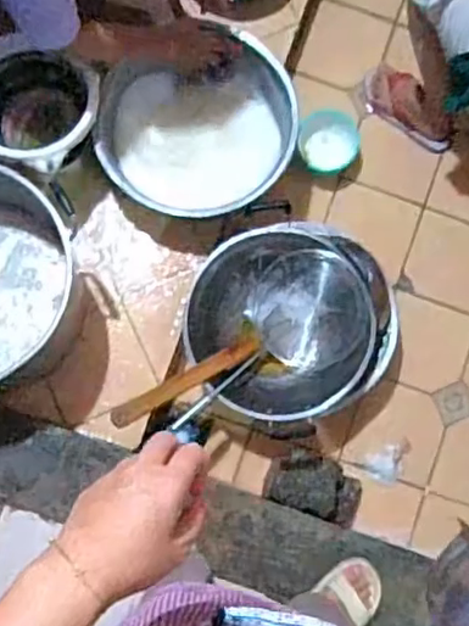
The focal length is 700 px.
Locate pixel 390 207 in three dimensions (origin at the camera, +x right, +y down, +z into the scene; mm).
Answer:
(366, -245, 1641)

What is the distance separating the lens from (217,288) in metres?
1.405

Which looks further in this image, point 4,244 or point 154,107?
point 154,107

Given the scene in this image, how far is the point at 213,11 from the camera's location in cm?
149.1

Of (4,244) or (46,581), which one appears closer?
(46,581)

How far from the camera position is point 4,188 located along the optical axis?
139.5cm

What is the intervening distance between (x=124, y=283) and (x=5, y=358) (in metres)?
0.283

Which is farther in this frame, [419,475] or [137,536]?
[419,475]

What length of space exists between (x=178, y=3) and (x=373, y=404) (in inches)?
36.81

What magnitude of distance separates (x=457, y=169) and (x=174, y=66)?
68.6 cm

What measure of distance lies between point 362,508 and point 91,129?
3.121 ft

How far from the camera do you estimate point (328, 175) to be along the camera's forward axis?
64.55 inches

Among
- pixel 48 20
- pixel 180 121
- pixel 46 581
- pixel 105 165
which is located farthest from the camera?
pixel 180 121

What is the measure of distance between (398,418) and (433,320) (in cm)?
23.7

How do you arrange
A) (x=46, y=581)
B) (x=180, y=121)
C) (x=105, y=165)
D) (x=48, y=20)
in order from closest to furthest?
(x=46, y=581), (x=48, y=20), (x=105, y=165), (x=180, y=121)

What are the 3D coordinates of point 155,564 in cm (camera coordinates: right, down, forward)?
(-4.8, 15.2, 41.6)

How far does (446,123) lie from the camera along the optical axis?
162.1 cm

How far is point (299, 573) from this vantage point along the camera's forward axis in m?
1.284

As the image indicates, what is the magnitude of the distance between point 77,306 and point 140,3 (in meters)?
0.636

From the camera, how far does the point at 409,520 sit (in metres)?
1.471

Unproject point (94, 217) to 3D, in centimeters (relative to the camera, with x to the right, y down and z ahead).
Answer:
(-28.5, -19.4, 146.6)

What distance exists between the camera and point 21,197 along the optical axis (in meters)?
1.404

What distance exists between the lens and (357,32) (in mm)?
1849
